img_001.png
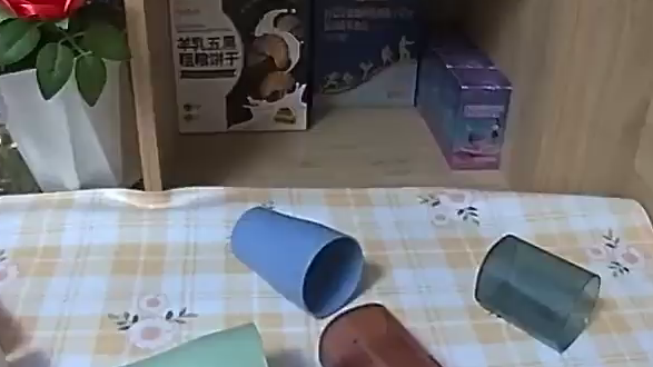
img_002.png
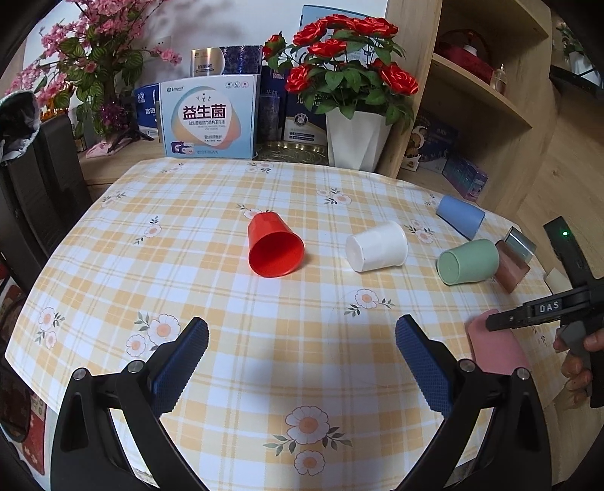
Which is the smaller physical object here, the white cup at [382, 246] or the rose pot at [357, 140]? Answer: The white cup
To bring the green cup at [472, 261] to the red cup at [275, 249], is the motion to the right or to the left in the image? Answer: Left
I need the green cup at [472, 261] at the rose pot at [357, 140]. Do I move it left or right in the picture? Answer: Left
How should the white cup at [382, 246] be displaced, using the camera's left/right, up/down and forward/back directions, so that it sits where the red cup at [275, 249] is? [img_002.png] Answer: Left by 13.4 cm, down by 0.4 cm and forward by 2.2 cm
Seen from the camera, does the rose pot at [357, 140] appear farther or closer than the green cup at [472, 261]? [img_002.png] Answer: Farther
